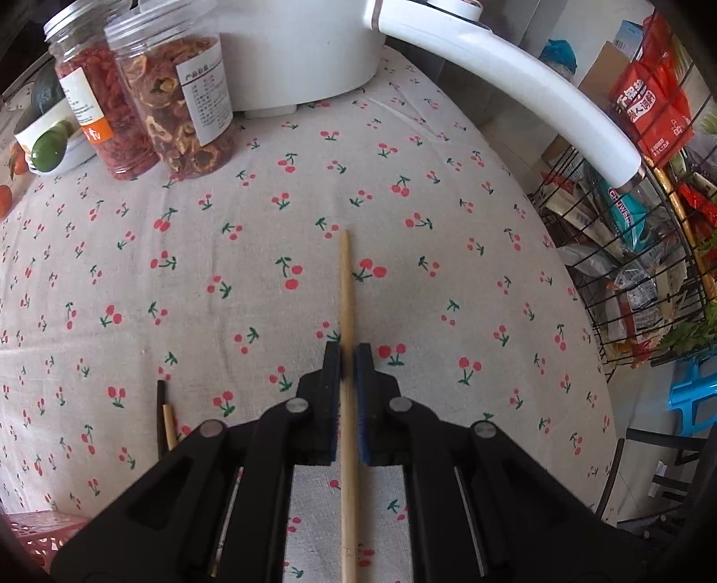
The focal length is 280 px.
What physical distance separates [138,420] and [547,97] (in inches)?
11.12

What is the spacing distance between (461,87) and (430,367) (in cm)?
50.6

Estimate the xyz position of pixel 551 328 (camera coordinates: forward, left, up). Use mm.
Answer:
(141, -134, -30)

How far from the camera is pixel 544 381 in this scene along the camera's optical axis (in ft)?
0.417

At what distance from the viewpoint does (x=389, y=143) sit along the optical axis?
182 mm

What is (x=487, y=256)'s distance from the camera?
15.6 cm

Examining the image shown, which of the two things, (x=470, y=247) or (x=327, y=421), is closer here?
(x=327, y=421)

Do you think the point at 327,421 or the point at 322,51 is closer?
the point at 327,421

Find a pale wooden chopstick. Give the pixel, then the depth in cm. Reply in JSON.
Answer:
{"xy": [346, 287], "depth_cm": 13.6}

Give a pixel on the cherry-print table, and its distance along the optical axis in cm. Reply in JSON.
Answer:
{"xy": [448, 250], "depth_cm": 15.3}

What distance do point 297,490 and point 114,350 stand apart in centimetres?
11.7

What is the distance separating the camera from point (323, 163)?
0.546 ft

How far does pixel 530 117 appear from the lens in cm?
74.9

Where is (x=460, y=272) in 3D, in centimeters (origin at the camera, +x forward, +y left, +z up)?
(14.9, -6.5, 0.6)

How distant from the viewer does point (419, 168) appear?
17.6cm

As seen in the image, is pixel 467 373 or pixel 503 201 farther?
pixel 503 201

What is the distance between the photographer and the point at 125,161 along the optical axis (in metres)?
0.131

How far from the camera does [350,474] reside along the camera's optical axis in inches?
3.99

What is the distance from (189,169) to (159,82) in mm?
67
